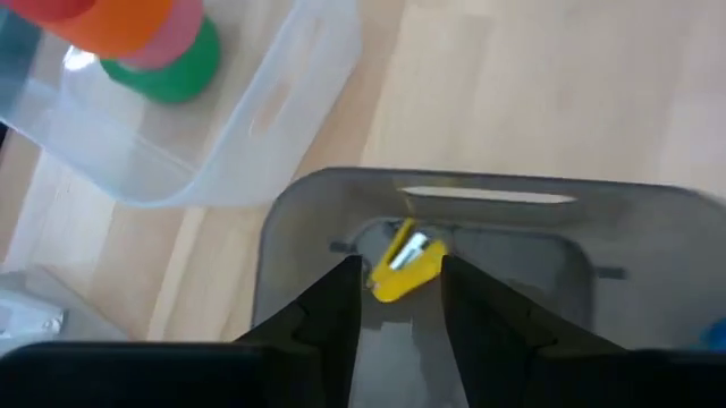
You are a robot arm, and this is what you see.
(1) Is the gripper's aim off the small yellow stapler by no more than 1.9 cm?
(A) No
(B) Yes
Solution: A
(2) gripper to the grey bin near (610, 254): go left or go right?
(A) left
(B) right
Solution: B
(3) Estimate depth: the small yellow stapler.
(A) 4.1 cm
(B) 35.8 cm
(C) 8.4 cm
(D) 17.4 cm
Solution: D
